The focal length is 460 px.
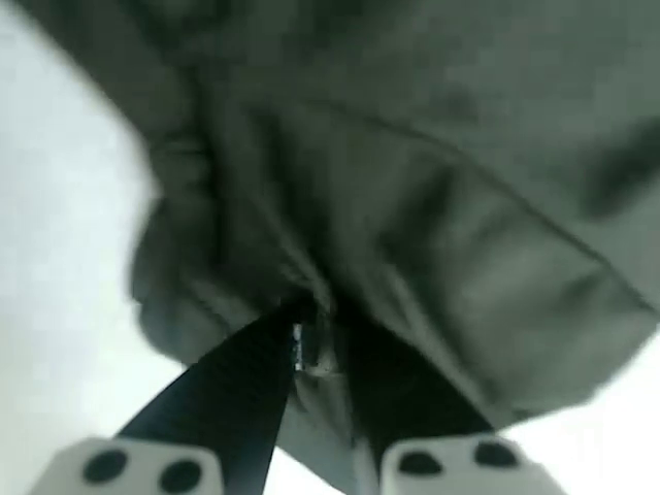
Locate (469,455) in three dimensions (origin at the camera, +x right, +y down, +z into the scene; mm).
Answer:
(20, 33, 75)

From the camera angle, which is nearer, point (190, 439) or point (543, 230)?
point (190, 439)

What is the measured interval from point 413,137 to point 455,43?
0.022 m

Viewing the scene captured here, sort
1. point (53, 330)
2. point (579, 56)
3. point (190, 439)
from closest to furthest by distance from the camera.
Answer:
point (190, 439) → point (579, 56) → point (53, 330)

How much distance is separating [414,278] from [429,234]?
0.013m

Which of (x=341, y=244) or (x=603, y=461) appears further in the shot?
(x=603, y=461)

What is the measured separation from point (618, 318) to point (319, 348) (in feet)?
0.263

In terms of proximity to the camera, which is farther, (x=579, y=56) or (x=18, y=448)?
(x=18, y=448)

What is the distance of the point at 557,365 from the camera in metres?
0.129

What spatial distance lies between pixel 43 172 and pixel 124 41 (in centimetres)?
3.9

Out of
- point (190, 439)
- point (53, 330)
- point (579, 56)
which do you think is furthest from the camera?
point (53, 330)

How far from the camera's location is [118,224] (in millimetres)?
121

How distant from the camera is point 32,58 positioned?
10.4 cm

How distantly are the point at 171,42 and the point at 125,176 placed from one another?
0.113 feet

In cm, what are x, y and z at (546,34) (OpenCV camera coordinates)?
(4.4, -4.5, 9.9)

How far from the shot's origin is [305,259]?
12.3 centimetres

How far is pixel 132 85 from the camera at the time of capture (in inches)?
4.14

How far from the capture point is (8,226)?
0.394ft

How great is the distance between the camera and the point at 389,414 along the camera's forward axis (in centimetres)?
8.8

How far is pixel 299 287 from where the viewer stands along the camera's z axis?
0.126 meters

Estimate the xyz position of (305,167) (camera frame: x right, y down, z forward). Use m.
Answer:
(-0.009, -0.020, 0.114)

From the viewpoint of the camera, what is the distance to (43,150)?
0.112 m

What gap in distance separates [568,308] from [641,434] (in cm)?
6.4
